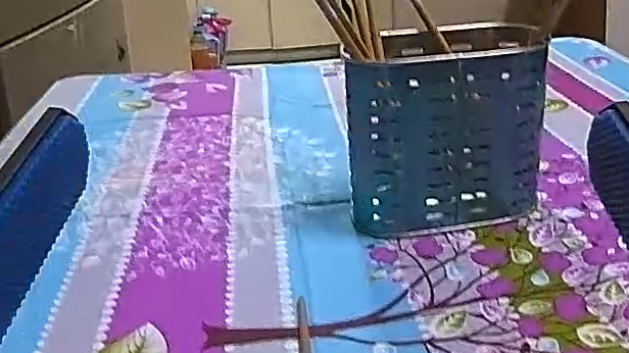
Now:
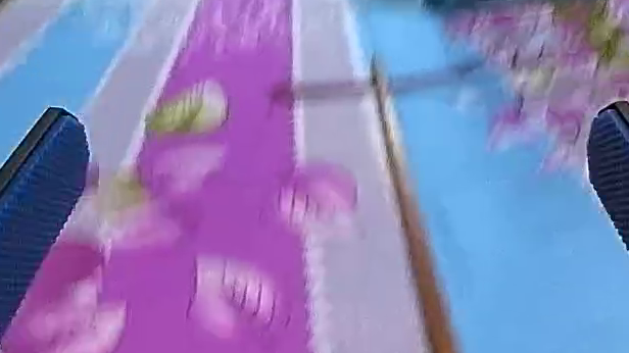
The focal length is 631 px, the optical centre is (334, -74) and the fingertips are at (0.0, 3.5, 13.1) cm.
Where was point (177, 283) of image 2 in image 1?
out of view
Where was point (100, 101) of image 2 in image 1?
[56, 325]
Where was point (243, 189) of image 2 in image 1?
out of view
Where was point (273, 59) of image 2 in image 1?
[210, 283]
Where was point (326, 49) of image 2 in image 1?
[259, 276]
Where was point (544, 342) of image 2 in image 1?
out of view
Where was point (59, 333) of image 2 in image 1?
out of view
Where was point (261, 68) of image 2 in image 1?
[200, 294]
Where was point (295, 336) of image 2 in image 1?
out of view
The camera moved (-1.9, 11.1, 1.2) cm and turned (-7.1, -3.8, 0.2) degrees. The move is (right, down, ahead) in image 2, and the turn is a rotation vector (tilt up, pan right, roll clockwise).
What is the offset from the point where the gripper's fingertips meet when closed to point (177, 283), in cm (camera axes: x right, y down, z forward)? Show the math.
In image 1: out of view, so can't triangulate
Estimated depth ~ 18.7 cm
Right of the camera ~ -5.4 cm
Down from the camera ~ 12.3 cm
From the fingertips = (right, down, depth) - fingertips = (-5.4, 12.3, 18.7) - (0.0, 3.5, 13.1) = (-5.4, 8.8, 5.6) cm
Would closing now pinch that exact spot? no
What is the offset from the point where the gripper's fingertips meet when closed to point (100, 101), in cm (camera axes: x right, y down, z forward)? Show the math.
In image 1: (56, 325)
Lens distortion: too large to triangulate
Estimated depth ~ 32.6 cm
Right of the camera ~ -13.1 cm
Down from the camera ~ 9.8 cm
From the fingertips = (right, down, depth) - fingertips = (-13.1, 9.8, 32.6) - (0.0, 3.5, 13.1) = (-13.1, 6.3, 19.5) cm
Would closing now pinch that exact spot? no
